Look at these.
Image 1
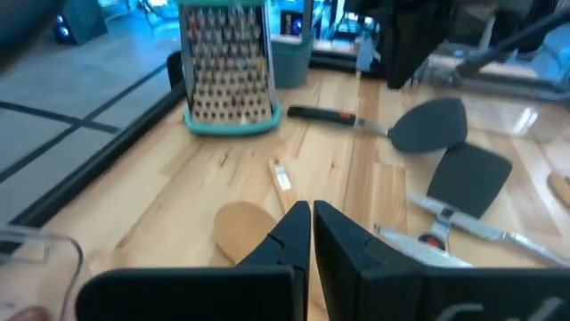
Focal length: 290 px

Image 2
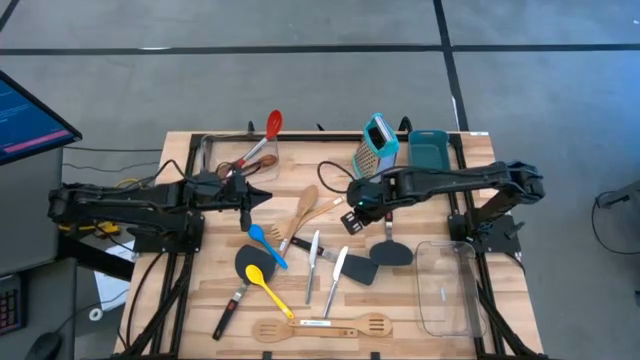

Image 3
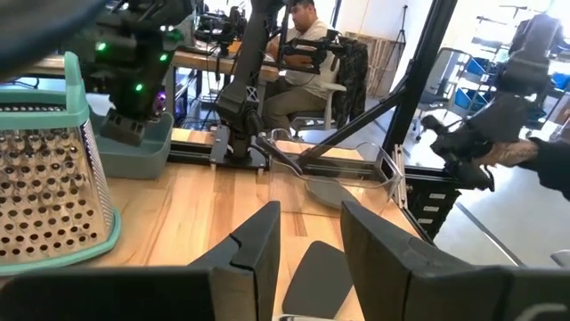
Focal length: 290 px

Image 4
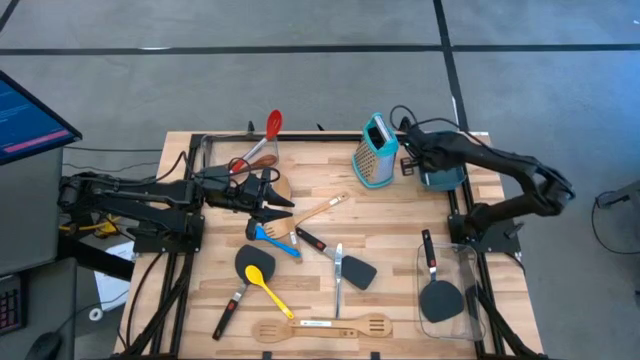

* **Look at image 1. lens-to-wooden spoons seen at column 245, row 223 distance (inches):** 12.2
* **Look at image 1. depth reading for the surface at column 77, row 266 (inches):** 11.4
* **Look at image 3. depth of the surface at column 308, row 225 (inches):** 21.0
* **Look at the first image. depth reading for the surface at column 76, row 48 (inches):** 116.2
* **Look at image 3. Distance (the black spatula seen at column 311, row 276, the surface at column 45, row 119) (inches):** 14.2
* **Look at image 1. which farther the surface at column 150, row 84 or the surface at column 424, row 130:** surface at column 150, row 84
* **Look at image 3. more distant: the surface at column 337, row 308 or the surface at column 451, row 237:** surface at column 451, row 237
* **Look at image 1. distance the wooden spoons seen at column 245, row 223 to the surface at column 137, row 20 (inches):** 167.5
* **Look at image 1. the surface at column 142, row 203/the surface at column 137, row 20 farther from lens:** surface at column 137, row 20
